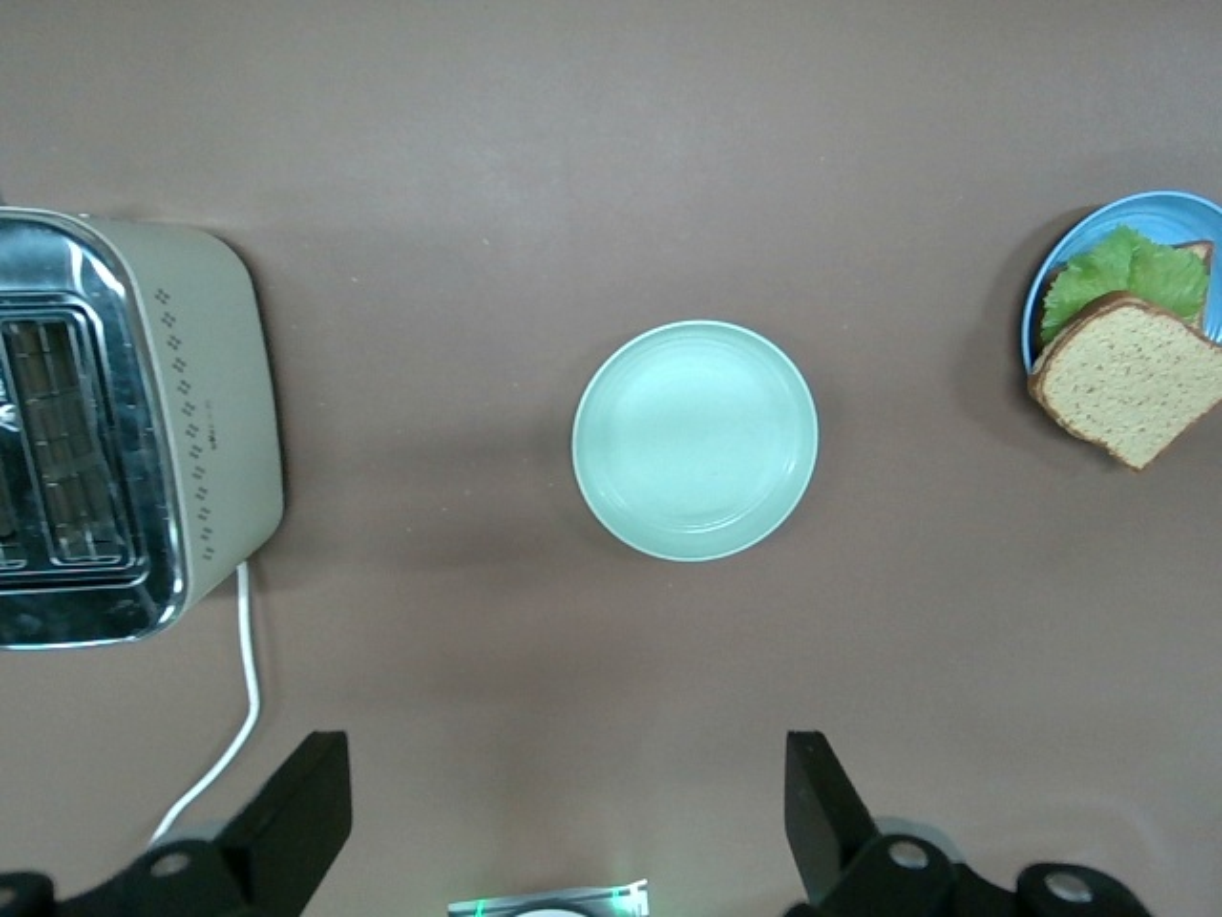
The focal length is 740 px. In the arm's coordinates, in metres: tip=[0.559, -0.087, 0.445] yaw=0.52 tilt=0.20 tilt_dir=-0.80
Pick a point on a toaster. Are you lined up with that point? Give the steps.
Toaster: pixel (142, 488)
Where the gripper would land: (573, 386)
Error right in the picture: about -0.245 m
Error up in the picture: about -0.016 m
Picture right, in the arm's axes = (cos(yaw), sin(yaw)) = (cos(0.52), sin(0.52)) = (0.868, 0.497)
Picture up, in the arm's axes = (-sin(yaw), cos(yaw)) = (-0.497, 0.868)
Move = error right * picture right + error up * picture up = -0.245 * (0.868, 0.497) + (-0.016) * (-0.497, 0.868) = (-0.205, -0.136) m
Target = tip + move = (0.559, -0.087) + (-0.205, -0.136) = (0.354, -0.223) m
Distance to move = sqrt((-0.205)^2 + (-0.136)^2) = 0.246 m
Lined up (within 0.02 m)? 0.246 >= 0.02, so no
